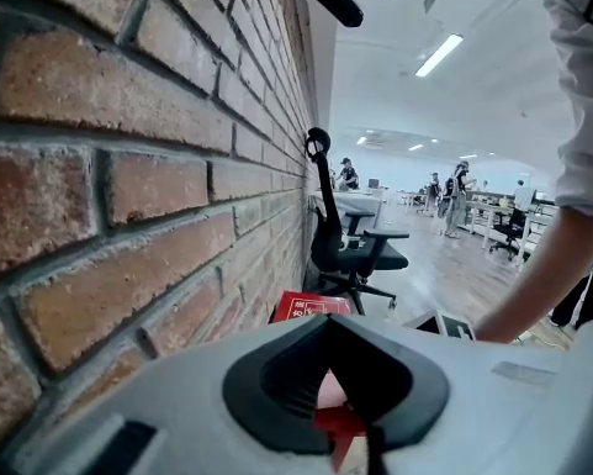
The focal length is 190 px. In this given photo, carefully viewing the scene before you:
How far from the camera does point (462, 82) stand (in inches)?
86.45

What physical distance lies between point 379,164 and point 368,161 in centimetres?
32.6

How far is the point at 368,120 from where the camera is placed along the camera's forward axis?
3525 millimetres

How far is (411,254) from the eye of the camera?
2.40 metres

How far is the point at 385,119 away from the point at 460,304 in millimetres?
3940

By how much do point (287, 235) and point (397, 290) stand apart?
1.43 metres

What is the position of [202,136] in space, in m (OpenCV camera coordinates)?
(-0.100, -0.103, 0.171)

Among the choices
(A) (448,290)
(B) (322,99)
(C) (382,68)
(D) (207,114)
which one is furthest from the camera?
(C) (382,68)

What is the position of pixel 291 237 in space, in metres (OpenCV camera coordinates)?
(-0.021, 0.000, 0.786)

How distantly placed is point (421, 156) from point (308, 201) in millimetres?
4638

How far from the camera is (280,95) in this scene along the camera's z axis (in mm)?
425

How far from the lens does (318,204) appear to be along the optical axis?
138.0 cm

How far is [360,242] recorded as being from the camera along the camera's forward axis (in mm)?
1309

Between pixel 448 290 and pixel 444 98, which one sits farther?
pixel 444 98

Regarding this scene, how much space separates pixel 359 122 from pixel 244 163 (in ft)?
14.49

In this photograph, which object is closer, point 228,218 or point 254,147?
point 228,218

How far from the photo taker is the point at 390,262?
1061 mm

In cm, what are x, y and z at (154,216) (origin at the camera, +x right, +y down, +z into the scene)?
(-11.0, -1.5, 12.8)

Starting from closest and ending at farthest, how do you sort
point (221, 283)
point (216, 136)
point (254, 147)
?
point (216, 136)
point (221, 283)
point (254, 147)

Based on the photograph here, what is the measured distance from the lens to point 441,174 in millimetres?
4066

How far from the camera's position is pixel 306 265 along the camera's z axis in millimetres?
1518

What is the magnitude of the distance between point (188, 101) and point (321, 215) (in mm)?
1110

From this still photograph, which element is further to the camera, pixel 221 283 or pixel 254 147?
pixel 254 147
